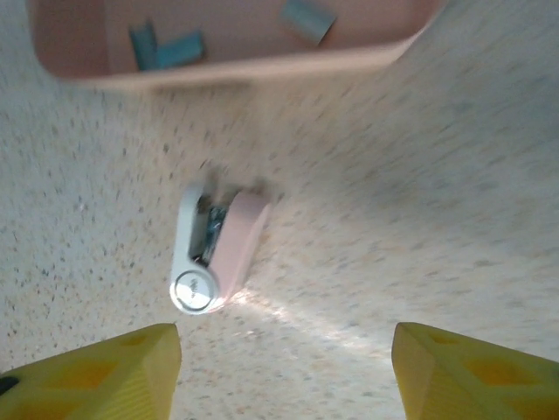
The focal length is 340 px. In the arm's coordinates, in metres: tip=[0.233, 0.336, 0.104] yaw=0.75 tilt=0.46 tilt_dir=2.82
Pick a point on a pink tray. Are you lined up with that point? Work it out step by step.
Pink tray: at (80, 35)
Spot straight below the gripper: (324, 269)
Error right in the picture ≈ -0.125 m
Error up in the picture ≈ 0.125 m
Picture right, in the arm's axes = (cos(yaw), sin(yaw)) = (cos(0.75), sin(0.75)) = (0.732, 0.682)
Picture up, in the arm's axes = (-sin(yaw), cos(yaw)) = (-0.682, 0.732)
Move = error right × picture right + error up × picture up = -0.125 × (0.732, 0.682) + 0.125 × (-0.682, 0.732) = (-0.177, 0.006) m
Target = tip + move = (0.233, 0.336) + (-0.177, 0.006) = (0.056, 0.342) m
Length of the move = √((-0.177)² + 0.006²) = 0.177 m
Lined up (within 0.02 m)? 0.177 ≥ 0.02, so no
